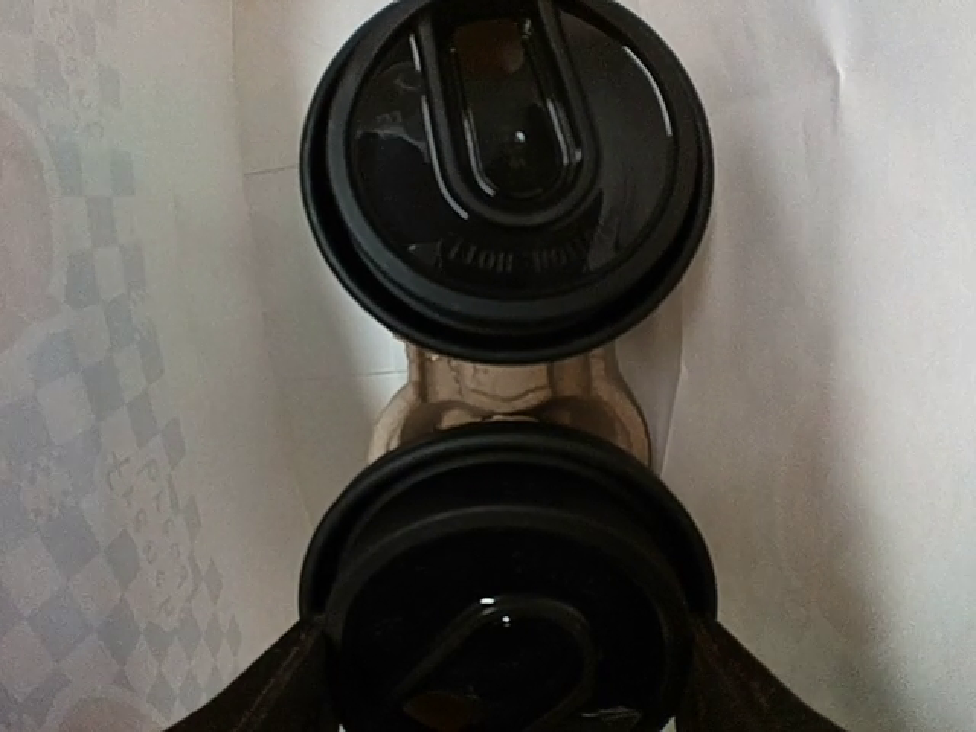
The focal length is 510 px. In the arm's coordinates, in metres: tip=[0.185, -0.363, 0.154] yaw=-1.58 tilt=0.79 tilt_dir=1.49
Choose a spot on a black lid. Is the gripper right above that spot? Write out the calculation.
Black lid: at (507, 153)
Where the gripper would land: (507, 646)
Error right in the image: about -0.021 m
Error up in the image: about 0.090 m
Image right, in the arm's axes = (cos(yaw), sin(yaw)) = (cos(-1.58), sin(-1.58)) = (-0.009, -1.000)
Image up, in the arm's axes = (-sin(yaw), cos(yaw)) = (1.000, -0.009)
Move = error right * image right + error up * image up = -0.021 * (-0.009, -1.000) + 0.090 * (1.000, -0.009) = (0.090, 0.020) m
Goal = tip + move = (0.185, -0.363) + (0.090, 0.020) = (0.275, -0.343) m
Distance to move = sqrt(0.090^2 + 0.020^2) = 0.092 m
Lined up (within 0.02 m)? 0.092 >= 0.02, so no
